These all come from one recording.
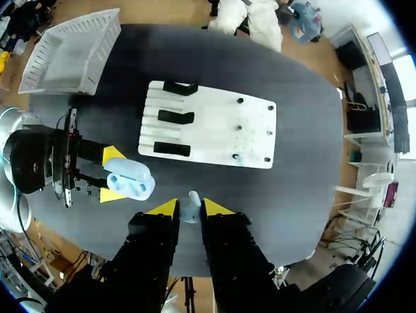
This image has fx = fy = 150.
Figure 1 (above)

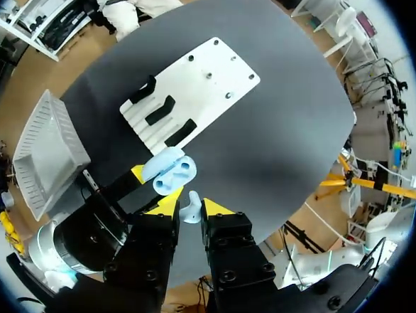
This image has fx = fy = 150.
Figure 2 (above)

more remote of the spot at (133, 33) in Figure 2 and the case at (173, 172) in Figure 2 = The spot at (133, 33) in Figure 2
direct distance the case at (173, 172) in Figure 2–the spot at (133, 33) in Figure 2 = 403 mm
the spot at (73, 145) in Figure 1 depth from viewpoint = 125 mm
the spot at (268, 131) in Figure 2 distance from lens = 326 mm
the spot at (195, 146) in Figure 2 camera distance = 309 mm
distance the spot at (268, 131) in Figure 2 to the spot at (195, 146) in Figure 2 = 170 mm
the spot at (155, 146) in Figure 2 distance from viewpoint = 294 mm
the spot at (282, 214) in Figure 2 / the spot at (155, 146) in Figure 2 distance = 360 mm
